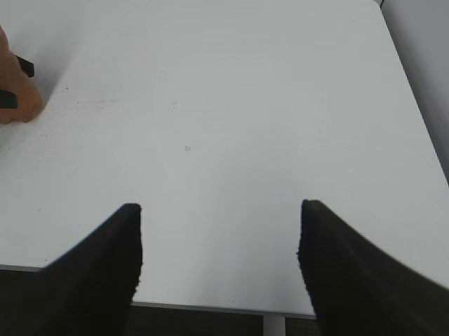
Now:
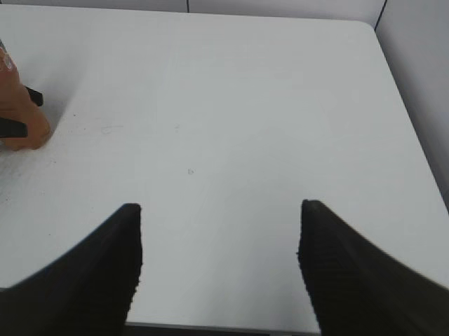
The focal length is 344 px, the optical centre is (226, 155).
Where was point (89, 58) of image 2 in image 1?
[83, 29]
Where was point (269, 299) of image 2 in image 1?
[265, 280]
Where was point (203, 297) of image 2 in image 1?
[196, 276]
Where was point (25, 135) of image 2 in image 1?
[15, 106]
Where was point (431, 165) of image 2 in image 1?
[435, 148]
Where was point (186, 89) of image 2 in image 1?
[184, 64]
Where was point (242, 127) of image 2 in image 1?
[241, 105]
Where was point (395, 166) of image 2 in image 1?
[398, 148]
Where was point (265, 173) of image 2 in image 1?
[264, 153]
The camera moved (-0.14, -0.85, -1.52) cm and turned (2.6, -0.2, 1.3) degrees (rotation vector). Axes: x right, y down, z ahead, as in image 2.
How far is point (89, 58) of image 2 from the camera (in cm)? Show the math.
Same point in image 1: (83, 29)
Lens distortion: small
Without the rotation = (83, 29) rotated by (-2.6, 0.2, -1.3) degrees = (84, 50)
Disparity in y = 50 - 58 = -8 px, too small to triangulate
Depth by eye ≈ 59.4 cm
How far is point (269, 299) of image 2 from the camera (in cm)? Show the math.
Same point in image 1: (265, 280)
Lens distortion: small
Without the rotation = (265, 280) rotated by (-2.6, 0.2, -1.3) degrees = (270, 297)
Disparity in y = 297 - 299 = -2 px, too small to triangulate
Depth by eye ≈ 34.9 cm
